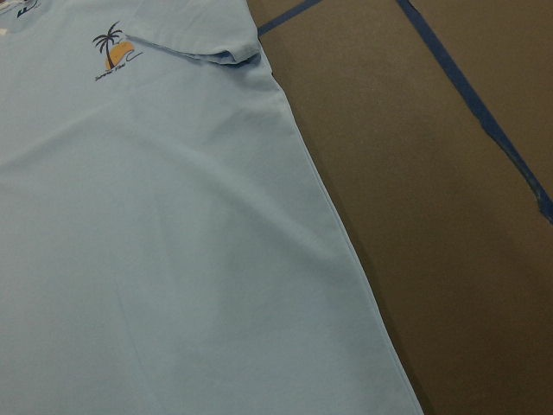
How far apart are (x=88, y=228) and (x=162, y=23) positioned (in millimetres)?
231

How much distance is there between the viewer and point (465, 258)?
0.859 feet

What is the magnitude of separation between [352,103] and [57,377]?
337 millimetres

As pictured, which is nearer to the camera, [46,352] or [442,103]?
[442,103]

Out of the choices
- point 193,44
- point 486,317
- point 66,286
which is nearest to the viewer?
point 486,317

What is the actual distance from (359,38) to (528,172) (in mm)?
173

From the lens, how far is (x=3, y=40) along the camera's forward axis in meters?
0.529

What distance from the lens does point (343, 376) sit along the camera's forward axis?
0.865ft

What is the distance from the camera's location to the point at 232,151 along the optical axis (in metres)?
0.348

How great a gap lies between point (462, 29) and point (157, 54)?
29.2 centimetres

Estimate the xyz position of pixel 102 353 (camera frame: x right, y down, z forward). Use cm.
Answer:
(-14.5, 12.1, 33.0)

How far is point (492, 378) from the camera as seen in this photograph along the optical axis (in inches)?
9.33

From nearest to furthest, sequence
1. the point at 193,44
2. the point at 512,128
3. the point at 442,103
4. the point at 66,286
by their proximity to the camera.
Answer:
the point at 512,128 < the point at 442,103 < the point at 66,286 < the point at 193,44

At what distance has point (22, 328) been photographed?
366mm

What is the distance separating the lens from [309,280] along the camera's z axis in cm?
29.1

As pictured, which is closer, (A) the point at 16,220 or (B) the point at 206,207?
(B) the point at 206,207

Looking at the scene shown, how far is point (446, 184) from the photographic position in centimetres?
28.0

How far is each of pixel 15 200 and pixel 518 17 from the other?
0.495 m

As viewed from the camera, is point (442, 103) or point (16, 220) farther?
point (16, 220)

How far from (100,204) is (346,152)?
0.236 m

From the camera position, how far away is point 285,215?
312mm

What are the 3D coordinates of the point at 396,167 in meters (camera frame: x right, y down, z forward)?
(0.088, -0.029, 0.296)

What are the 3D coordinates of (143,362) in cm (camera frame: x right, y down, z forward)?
(-10.6, 12.4, 31.5)
